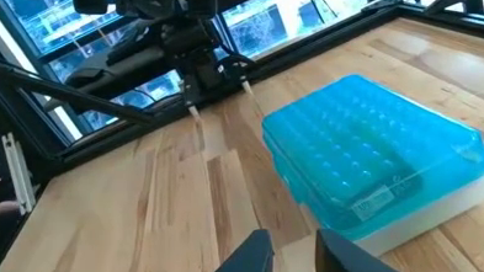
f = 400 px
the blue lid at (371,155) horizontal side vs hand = right
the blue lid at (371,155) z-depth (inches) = 12
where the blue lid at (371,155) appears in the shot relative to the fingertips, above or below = above
